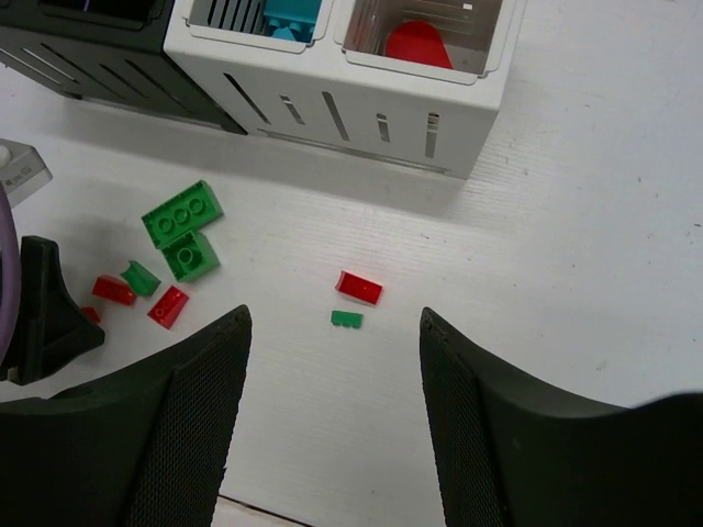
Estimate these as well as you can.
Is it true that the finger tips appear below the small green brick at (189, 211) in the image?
Yes.
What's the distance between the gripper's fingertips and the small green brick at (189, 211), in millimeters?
It's 262 mm.
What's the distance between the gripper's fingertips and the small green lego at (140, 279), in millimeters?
It's 277 mm.
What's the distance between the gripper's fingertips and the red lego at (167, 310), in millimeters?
It's 254 mm.
